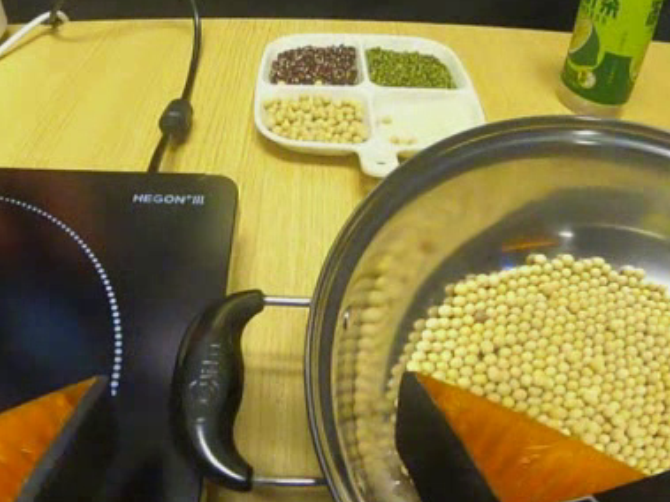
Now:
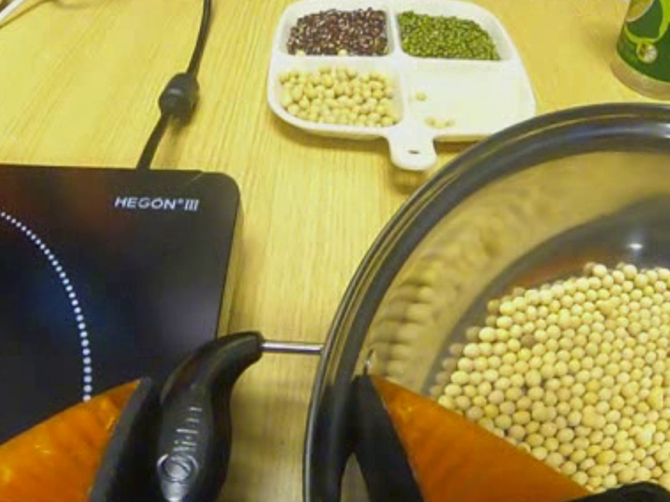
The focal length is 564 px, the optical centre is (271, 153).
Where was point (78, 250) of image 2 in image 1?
[100, 237]
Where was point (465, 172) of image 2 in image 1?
[414, 173]
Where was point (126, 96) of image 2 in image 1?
[126, 118]
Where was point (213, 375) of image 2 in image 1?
[226, 320]
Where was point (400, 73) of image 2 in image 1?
[368, 100]
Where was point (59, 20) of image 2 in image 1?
[59, 51]
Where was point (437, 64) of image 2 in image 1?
[401, 92]
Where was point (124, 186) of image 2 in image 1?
[139, 185]
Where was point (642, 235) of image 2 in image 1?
[572, 226]
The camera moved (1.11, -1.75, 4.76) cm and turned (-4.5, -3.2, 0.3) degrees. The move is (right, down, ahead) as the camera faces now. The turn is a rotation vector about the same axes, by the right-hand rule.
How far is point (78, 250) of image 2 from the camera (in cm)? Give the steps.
Match in image 1: (100, 237)
Lens distortion: too large to triangulate
Depth by eye ~ 20.1 cm
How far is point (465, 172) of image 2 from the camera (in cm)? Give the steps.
Match in image 1: (414, 173)
Lens distortion: too large to triangulate
Depth by eye ~ 18.1 cm
